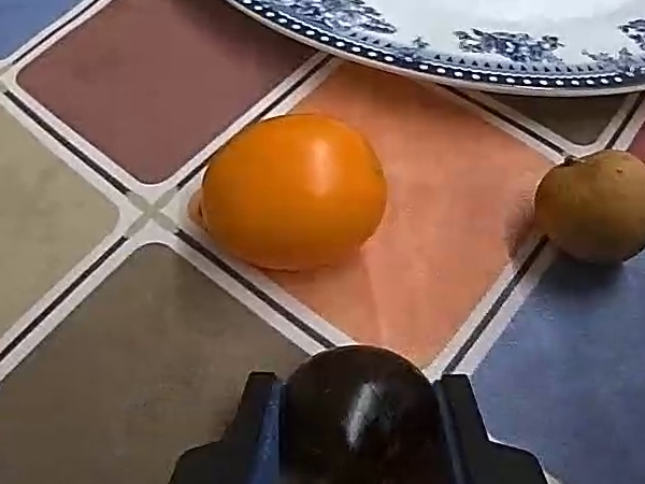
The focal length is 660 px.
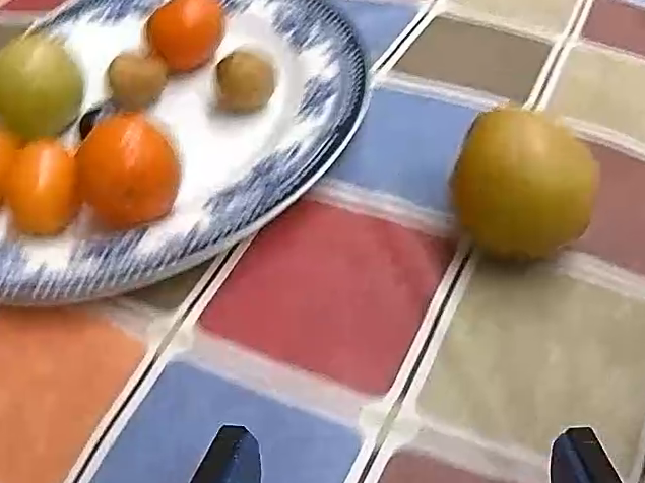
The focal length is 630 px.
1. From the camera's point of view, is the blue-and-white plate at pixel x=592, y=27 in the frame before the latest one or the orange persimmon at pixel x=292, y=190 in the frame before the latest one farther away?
the blue-and-white plate
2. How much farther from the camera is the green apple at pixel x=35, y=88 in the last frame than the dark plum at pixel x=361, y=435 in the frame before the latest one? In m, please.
0.119m
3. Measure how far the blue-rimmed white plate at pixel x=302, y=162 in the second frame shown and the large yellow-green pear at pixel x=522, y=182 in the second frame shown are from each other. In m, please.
0.083m
